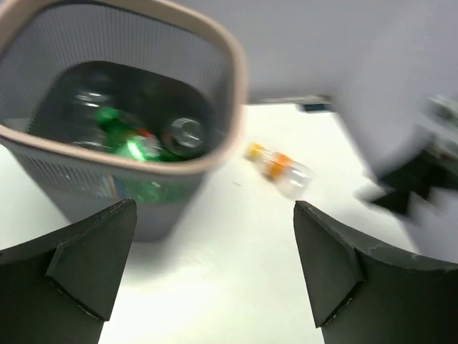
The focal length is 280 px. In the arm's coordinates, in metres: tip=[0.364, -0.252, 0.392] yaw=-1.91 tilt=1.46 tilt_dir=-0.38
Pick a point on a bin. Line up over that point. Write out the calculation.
Bin: pixel (236, 86)
Spot straight below the gripper: (152, 305)
Gap right in the picture ~ 0.042 m
Gap up in the picture ~ 0.195 m
Picture right, in the arm's axes = (cos(yaw), sin(yaw)) = (cos(-1.91), sin(-1.91)) = (-0.333, -0.943)
Picture up, in the arm's axes = (-sin(yaw), cos(yaw)) = (0.943, -0.333)
Move = gap right * picture right + gap up * picture up = 0.042 * (-0.333, -0.943) + 0.195 * (0.943, -0.333) = (0.170, -0.105) m
Target = tip + move = (0.364, -0.252) + (0.170, -0.105) = (0.534, -0.357) m
Length of the move = sqrt(0.170**2 + (-0.105)**2) = 0.200 m
Lined up before moving (within 0.02 m)? 0.200 >= 0.02, so no
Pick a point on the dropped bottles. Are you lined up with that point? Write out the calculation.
Dropped bottles: pixel (129, 140)
Spot straight below the gripper: (152, 305)
Gap right in the picture ~ -0.072 m
Gap up in the picture ~ 0.180 m
Picture right, in the arm's axes = (cos(yaw), sin(yaw)) = (cos(-1.91), sin(-1.91)) = (-0.333, -0.943)
Picture up, in the arm's axes = (-sin(yaw), cos(yaw)) = (0.943, -0.333)
Move = gap right * picture right + gap up * picture up = -0.072 * (-0.333, -0.943) + 0.180 * (0.943, -0.333) = (0.194, 0.008) m
Target = tip + move = (0.364, -0.252) + (0.194, 0.008) = (0.558, -0.244) m
Length of the move = sqrt(0.194**2 + 0.008**2) = 0.194 m
Lined up (within 0.02 m)? 0.194 >= 0.02, so no
